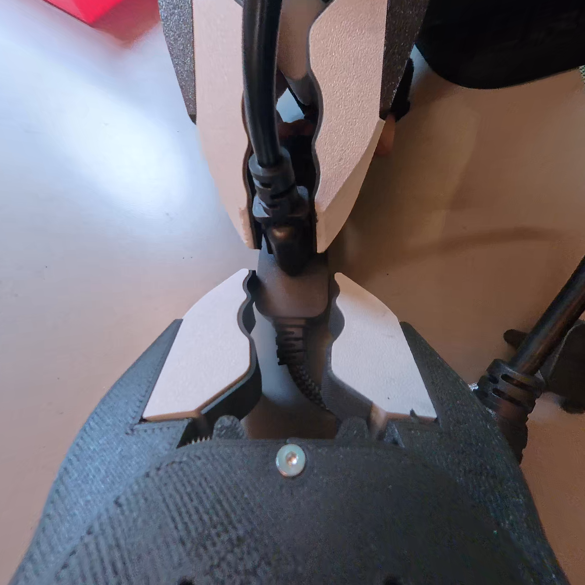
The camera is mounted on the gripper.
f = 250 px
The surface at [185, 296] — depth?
About 16cm from the camera.
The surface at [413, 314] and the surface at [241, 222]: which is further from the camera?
My answer is the surface at [413, 314].
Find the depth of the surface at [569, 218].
That's 16cm.
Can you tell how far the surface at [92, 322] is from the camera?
Approximately 16cm.
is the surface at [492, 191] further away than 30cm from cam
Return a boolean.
false
